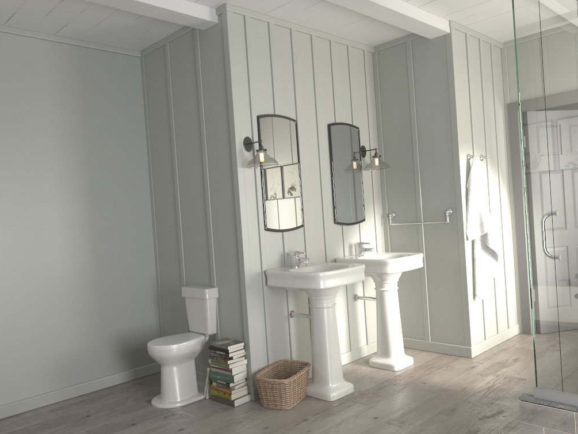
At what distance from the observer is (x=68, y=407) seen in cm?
356

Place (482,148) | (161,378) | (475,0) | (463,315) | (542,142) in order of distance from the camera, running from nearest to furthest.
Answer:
(542,142), (161,378), (475,0), (463,315), (482,148)

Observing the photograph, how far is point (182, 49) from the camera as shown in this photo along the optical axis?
393 centimetres

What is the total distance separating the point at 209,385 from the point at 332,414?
925mm

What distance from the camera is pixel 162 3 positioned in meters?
3.28

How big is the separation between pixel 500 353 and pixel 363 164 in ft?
6.50

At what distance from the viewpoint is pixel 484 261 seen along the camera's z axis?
14.4ft

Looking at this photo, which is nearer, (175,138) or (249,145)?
(249,145)

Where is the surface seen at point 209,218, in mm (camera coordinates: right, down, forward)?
(-596, 11, 3783)

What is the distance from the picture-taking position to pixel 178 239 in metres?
4.10

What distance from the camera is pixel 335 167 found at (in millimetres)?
4307

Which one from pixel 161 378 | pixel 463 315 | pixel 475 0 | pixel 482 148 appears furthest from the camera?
pixel 482 148

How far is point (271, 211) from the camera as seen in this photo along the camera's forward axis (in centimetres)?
375

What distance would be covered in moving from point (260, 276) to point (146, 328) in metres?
1.29

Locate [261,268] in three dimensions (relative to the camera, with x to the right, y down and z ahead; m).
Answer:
(-0.20, 0.37, 3.66)

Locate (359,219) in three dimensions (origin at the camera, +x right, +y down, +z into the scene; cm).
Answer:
(62, 2, 453)

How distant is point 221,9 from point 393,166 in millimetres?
2097

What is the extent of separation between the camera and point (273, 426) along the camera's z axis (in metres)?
3.10

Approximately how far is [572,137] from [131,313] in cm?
339

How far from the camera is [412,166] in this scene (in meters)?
4.61

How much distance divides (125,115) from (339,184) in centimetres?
189

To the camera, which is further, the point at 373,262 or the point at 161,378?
the point at 373,262

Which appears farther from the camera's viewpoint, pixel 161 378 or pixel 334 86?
pixel 334 86
